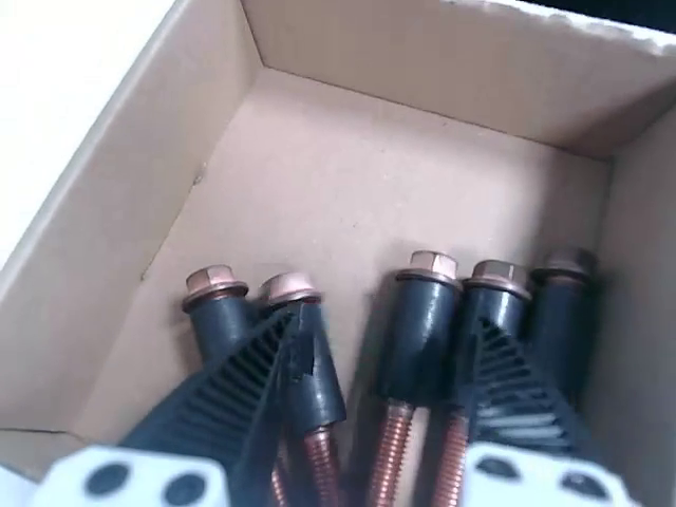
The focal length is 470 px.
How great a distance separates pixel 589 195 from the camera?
0.550 ft

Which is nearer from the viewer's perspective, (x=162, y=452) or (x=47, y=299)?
(x=162, y=452)

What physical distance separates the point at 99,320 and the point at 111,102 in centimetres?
6.5

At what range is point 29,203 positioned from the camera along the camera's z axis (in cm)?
17.9

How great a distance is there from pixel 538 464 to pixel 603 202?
0.119m

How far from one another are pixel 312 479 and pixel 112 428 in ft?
0.210

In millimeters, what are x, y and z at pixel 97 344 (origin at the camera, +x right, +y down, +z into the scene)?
(-79, 29, 151)

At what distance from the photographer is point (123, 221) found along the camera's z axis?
0.482 ft

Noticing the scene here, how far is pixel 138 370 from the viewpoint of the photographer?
152mm

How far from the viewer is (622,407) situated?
0.369ft

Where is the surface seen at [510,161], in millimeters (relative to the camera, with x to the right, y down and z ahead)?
(60, -34, 174)

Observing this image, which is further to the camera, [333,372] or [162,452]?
[333,372]

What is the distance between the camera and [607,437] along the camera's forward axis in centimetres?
11.3

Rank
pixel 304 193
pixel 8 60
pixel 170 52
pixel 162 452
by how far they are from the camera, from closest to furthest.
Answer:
pixel 162 452, pixel 170 52, pixel 304 193, pixel 8 60

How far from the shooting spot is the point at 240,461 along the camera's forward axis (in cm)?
8.2

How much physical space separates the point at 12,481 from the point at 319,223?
0.359 feet

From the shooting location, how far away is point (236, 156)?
0.180 metres

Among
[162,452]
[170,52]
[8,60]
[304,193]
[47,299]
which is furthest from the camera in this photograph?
[8,60]

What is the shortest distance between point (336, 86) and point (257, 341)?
0.382 feet

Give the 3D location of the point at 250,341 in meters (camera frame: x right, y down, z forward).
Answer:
(-0.023, 0.021, 0.112)

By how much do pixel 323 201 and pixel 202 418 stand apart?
0.322ft

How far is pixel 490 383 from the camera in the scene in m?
0.098

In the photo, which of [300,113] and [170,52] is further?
[300,113]
